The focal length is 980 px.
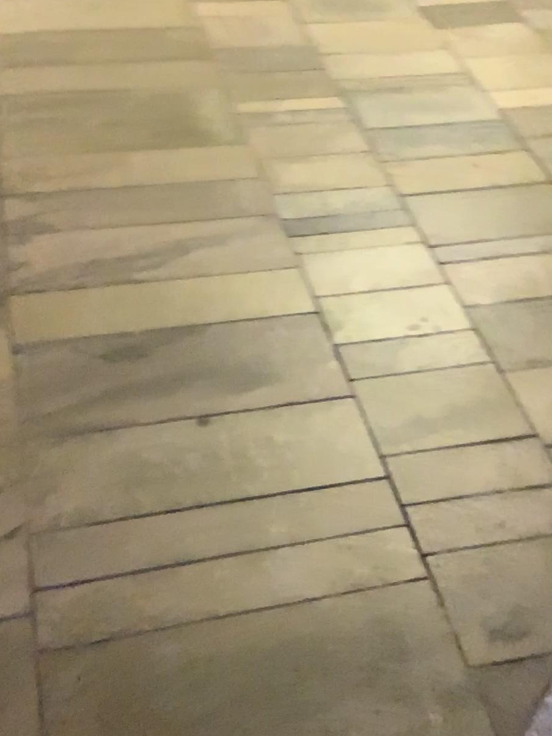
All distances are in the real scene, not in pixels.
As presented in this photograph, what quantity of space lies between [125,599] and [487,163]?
153 centimetres

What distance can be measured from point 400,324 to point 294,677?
32.7 inches

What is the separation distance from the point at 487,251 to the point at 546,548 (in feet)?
2.72

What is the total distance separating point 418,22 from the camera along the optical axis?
10.2ft

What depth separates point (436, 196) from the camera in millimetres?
2361

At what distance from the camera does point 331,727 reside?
4.40 feet

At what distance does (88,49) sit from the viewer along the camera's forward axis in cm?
282

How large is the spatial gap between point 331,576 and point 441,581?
0.17 metres

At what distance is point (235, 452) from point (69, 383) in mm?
345

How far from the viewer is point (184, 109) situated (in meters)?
2.60

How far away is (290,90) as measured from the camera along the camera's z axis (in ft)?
8.89

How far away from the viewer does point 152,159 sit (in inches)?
94.5

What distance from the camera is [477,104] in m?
2.72

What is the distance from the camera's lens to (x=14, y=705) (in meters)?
1.34

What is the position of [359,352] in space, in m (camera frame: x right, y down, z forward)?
(0.16, -0.03, 1.92)

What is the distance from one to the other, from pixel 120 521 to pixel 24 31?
1840 millimetres

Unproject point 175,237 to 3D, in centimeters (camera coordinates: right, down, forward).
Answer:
(-22, -29, 217)

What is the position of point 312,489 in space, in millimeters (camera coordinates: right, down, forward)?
(63, 207, 1658)
